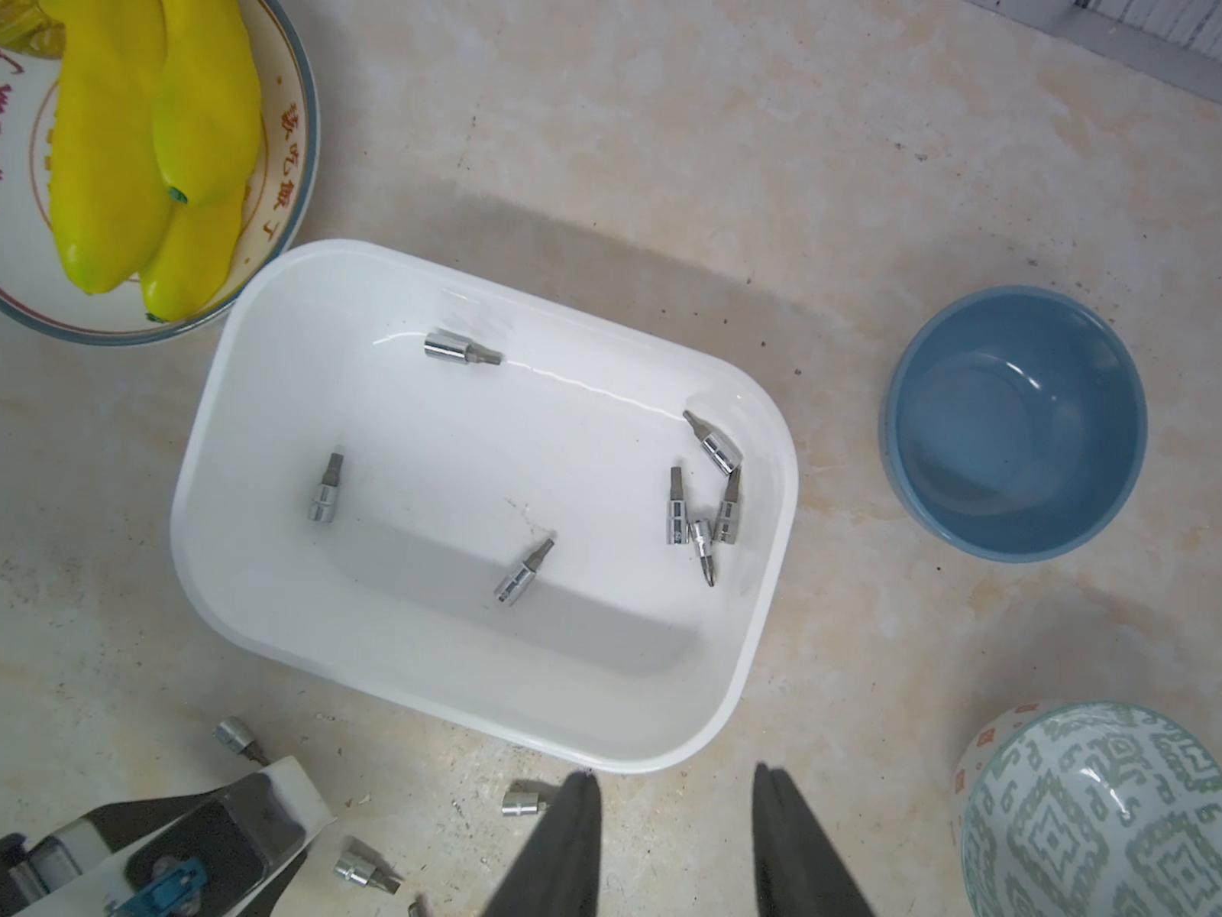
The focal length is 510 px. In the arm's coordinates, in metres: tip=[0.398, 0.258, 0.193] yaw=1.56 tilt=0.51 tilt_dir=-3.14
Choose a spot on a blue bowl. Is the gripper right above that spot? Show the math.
Blue bowl: pixel (1019, 430)
Going straight down, the gripper lands at: (683, 598)
Error right in the picture ~ 0.175 m
Error up in the picture ~ 0.084 m
Picture right, in the arm's axes = (cos(yaw), sin(yaw)) = (cos(1.56), sin(1.56)) = (0.011, 1.000)
Picture up, in the arm's axes = (-sin(yaw), cos(yaw)) = (-1.000, 0.011)
Move = error right * picture right + error up * picture up = 0.175 * (0.011, 1.000) + 0.084 * (-1.000, 0.011) = (-0.082, 0.176) m
New position = tip + move = (0.398, 0.258) + (-0.082, 0.176) = (0.316, 0.434) m
Length of the move = sqrt((-0.082)**2 + 0.176**2) = 0.194 m
Lined up (within 0.02 m)? 0.194 >= 0.02, so no
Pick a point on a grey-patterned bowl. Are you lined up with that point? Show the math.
Grey-patterned bowl: pixel (1098, 811)
Going straight down, the gripper lands at: (683, 598)
Error right in the picture ~ 0.208 m
Error up in the picture ~ -0.094 m
Picture right, in the arm's axes = (cos(yaw), sin(yaw)) = (cos(1.56), sin(1.56)) = (0.011, 1.000)
Picture up, in the arm's axes = (-sin(yaw), cos(yaw)) = (-1.000, 0.011)
Move = error right * picture right + error up * picture up = 0.208 * (0.011, 1.000) + (-0.094) * (-1.000, 0.011) = (0.096, 0.207) m
New position = tip + move = (0.398, 0.258) + (0.096, 0.207) = (0.494, 0.465) m
Length of the move = sqrt(0.096**2 + 0.207**2) = 0.228 m
Lined up (within 0.02 m)? 0.228 >= 0.02, so no
